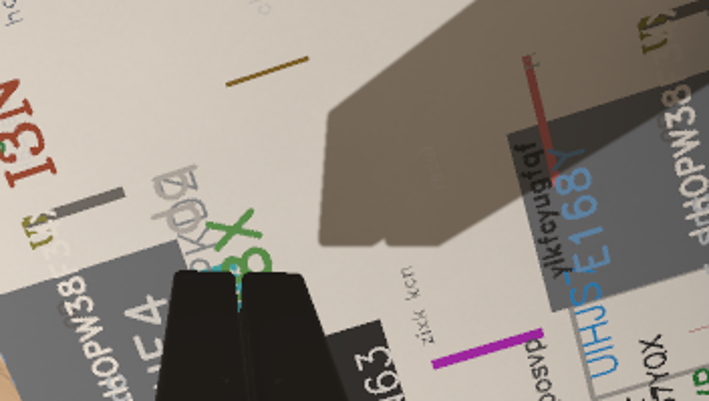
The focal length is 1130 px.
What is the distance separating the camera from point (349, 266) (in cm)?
16.5

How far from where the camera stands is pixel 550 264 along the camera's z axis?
170mm

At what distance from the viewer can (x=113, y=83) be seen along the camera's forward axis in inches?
5.83

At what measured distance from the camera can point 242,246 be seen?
0.527 feet

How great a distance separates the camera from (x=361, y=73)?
15.3 centimetres

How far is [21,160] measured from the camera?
0.150 meters

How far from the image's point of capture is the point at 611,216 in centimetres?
16.8

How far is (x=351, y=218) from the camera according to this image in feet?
0.531

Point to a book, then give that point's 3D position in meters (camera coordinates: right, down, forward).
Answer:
(415, 45), at (0.008, -0.021, 0.153)
